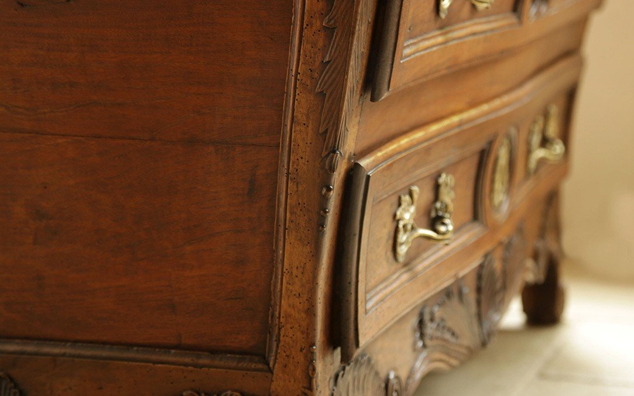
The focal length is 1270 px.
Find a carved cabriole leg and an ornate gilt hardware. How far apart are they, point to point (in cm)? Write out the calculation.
Carved cabriole leg: pixel (549, 281), depth: about 260.9 cm
Ornate gilt hardware: pixel (436, 216), depth: about 175.6 cm
Gap across the image: about 34.7 cm
Depth gap = 260.9 - 175.6 = 85.3 cm
Total distance = sqrt(gap across the image^2 + depth gap^2) = sqrt(34.7^2 + 85.3^2) = 92.1 cm
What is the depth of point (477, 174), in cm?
192.2
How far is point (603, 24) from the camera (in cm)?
312.3
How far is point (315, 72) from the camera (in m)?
1.403
